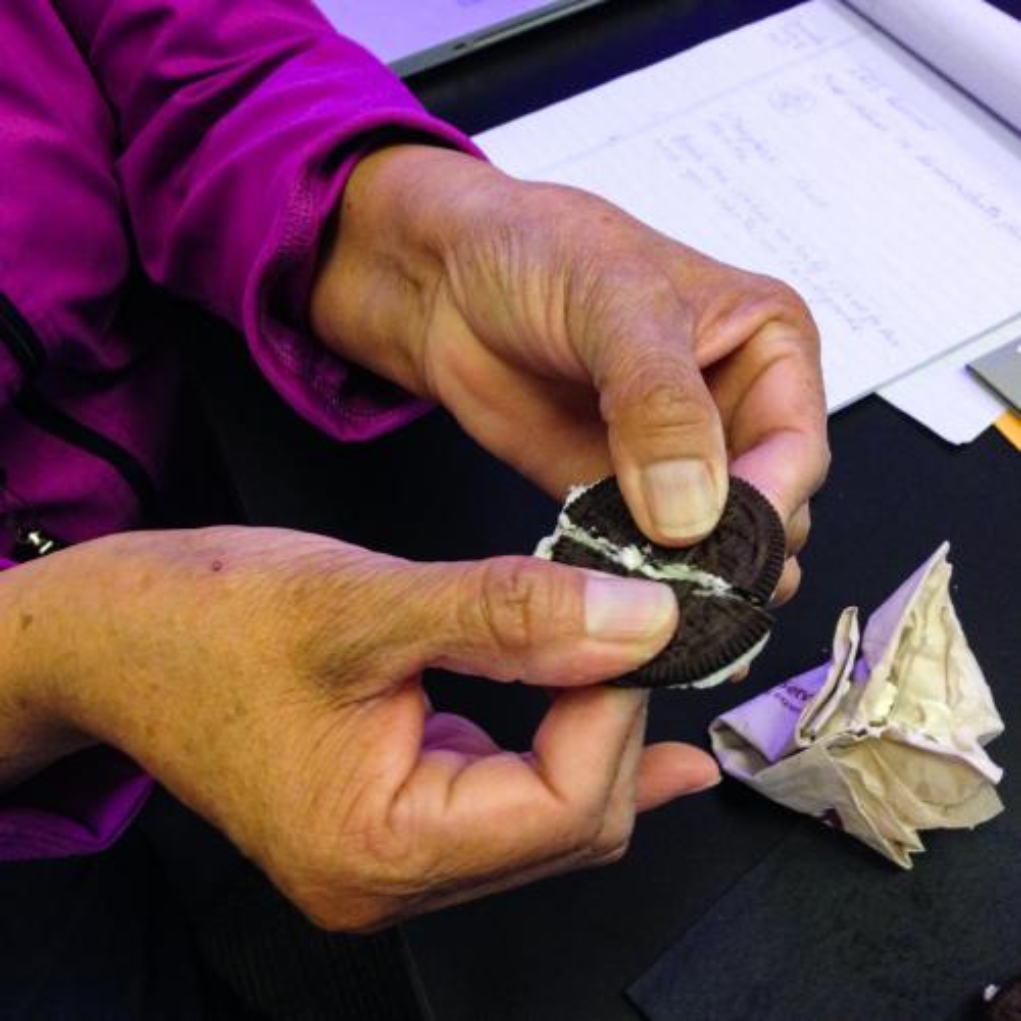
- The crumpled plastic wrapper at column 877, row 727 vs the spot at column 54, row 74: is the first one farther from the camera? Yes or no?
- No.
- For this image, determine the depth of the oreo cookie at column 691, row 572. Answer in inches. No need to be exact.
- About 11 in.
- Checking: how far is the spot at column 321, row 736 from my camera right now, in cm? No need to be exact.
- About 27 cm.
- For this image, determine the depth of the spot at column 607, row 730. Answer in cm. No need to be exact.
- About 27 cm.
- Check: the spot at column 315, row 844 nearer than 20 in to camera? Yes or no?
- Yes.
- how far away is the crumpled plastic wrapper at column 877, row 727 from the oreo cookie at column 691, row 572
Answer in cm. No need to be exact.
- About 6 cm.
